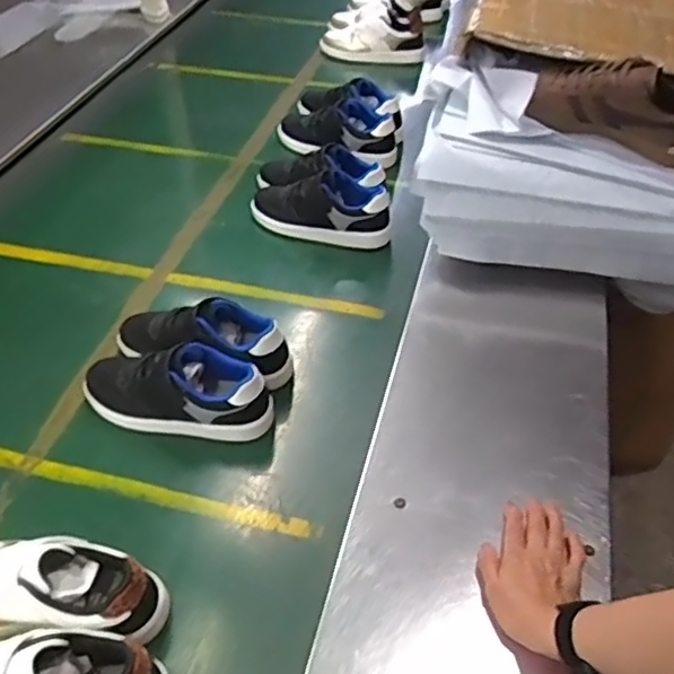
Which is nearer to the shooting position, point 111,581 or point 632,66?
point 111,581

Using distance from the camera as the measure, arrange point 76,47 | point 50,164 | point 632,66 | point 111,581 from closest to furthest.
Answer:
point 111,581
point 632,66
point 50,164
point 76,47

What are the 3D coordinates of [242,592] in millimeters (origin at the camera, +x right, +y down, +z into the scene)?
(-96, 258, 685)

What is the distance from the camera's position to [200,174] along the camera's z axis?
4.434 ft

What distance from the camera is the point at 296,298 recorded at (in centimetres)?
100.6

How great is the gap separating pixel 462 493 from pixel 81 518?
0.420 meters

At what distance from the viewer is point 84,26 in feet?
6.111

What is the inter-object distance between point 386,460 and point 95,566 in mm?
317

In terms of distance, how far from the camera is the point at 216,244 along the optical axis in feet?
3.753

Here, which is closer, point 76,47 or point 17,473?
point 17,473

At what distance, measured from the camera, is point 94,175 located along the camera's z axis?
140.3cm

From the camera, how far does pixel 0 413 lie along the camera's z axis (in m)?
0.932

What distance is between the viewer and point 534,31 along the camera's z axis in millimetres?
996

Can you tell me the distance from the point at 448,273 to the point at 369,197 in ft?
0.627

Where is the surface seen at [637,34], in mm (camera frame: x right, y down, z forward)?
(394, -397, 885)

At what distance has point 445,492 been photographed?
747 mm

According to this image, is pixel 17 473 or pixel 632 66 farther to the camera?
pixel 632 66

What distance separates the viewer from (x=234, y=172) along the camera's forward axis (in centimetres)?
131.3

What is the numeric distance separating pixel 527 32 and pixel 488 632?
84.2cm

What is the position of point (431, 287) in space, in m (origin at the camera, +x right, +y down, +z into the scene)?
(0.147, -0.076, 1.044)

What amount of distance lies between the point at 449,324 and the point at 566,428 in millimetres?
346

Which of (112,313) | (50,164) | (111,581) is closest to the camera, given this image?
(111,581)

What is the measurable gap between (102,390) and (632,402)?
1.141 m
